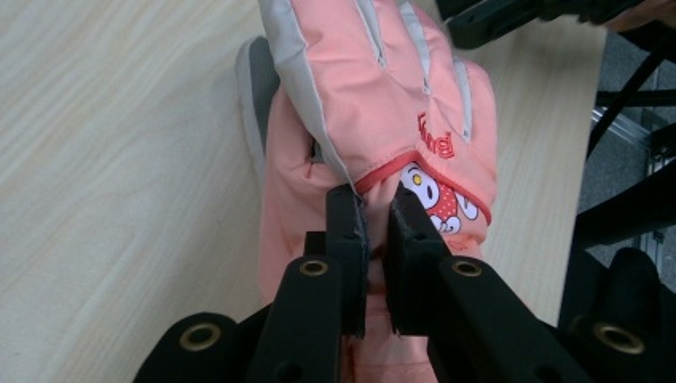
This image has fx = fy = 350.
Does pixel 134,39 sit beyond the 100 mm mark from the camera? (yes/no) yes
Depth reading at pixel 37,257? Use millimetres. 150
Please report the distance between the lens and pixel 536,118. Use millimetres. 250
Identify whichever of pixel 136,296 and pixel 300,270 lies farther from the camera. pixel 136,296
